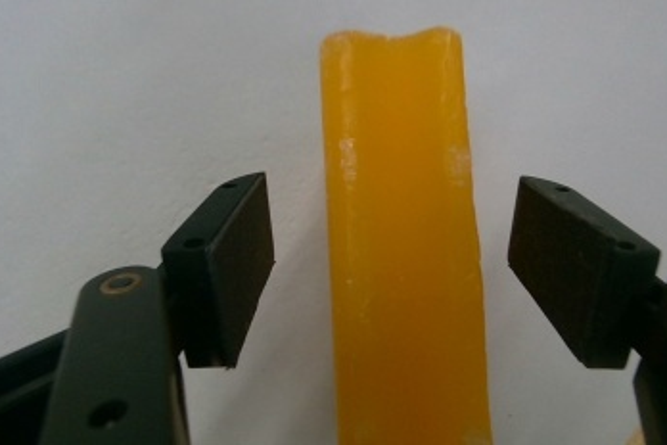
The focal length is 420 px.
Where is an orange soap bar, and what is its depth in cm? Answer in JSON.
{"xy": [401, 227], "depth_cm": 8.8}
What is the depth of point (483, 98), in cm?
15.4
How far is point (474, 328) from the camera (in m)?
0.076
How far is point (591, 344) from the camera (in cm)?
7.9
